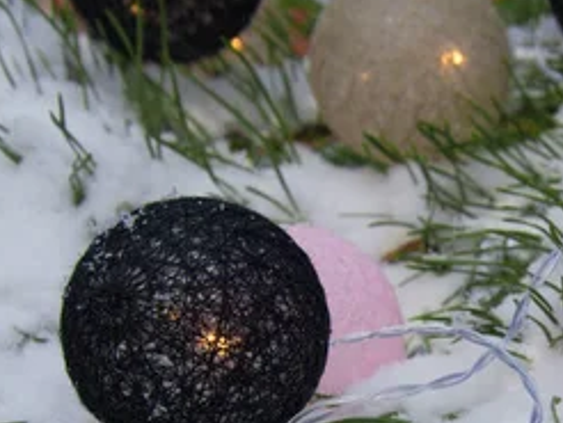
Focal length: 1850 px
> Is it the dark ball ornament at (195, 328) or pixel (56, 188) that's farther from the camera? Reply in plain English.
It would be pixel (56, 188).
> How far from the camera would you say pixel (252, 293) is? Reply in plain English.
Depth: 39.5 centimetres.
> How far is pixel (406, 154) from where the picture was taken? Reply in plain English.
It's 51.3 centimetres away.
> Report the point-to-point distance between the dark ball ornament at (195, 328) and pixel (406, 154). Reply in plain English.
About 13.6 centimetres apart.
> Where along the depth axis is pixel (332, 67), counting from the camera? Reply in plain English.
I'd estimate 51.0 centimetres.
